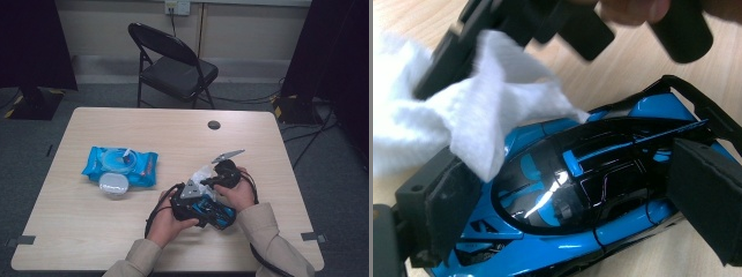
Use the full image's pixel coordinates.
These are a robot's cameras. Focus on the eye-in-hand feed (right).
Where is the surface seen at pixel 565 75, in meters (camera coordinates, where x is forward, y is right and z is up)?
(0.184, 0.005, 0.046)

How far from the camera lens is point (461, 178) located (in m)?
0.073

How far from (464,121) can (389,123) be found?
33mm

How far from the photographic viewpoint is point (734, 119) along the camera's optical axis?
0.180m

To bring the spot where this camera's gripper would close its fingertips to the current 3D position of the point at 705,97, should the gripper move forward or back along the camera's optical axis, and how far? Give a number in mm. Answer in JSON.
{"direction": "forward", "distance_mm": 18}

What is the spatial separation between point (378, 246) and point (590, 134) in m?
0.082

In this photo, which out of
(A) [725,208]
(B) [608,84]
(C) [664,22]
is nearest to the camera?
(A) [725,208]

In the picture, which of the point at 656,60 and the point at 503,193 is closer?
the point at 503,193

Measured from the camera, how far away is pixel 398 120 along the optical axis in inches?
3.47

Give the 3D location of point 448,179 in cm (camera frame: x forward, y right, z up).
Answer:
(6.5, -2.9, -1.1)

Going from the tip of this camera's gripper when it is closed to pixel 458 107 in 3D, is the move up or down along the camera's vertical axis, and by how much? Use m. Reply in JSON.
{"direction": "up", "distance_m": 0.017}

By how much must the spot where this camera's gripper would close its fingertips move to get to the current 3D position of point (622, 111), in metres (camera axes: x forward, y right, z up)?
(0.014, 0.027, 0.021)

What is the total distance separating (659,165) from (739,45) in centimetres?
21.9

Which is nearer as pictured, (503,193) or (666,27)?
(503,193)

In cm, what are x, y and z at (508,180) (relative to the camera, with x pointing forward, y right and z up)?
(10.2, -2.0, -1.7)

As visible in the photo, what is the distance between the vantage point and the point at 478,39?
89 mm

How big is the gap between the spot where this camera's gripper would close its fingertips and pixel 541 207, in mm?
29

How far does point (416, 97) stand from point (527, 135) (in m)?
0.049

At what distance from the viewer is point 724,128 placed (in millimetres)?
117

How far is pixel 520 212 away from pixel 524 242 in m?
0.011

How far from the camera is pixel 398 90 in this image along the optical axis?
3.82 inches

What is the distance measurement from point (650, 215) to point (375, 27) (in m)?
0.232

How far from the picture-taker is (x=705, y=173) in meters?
0.072

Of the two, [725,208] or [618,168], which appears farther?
[618,168]

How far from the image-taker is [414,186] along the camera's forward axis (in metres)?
0.059

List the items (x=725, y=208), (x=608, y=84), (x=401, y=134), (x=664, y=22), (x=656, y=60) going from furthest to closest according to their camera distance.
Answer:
1. (x=656, y=60)
2. (x=608, y=84)
3. (x=664, y=22)
4. (x=401, y=134)
5. (x=725, y=208)

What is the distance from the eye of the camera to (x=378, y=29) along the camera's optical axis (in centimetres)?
18.8
